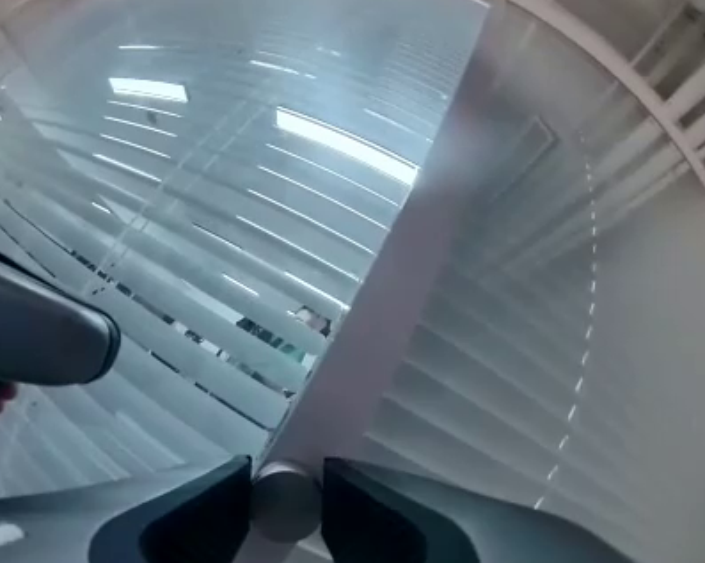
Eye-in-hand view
**distance the small round grey knob at column 286, row 503 and the spot at pixel column 277, row 208
1. 35 centimeters
2. 16 centimeters**
2

**Find the depth of the small round grey knob at column 286, row 503.
1. 4 centimeters
2. 6 centimeters
3. 3 centimeters
4. 2 centimeters**
2

**Hey, which is nearer the camera, the spot at pixel column 439, row 322 or the spot at pixel column 231, row 311?
1. the spot at pixel column 231, row 311
2. the spot at pixel column 439, row 322**
1

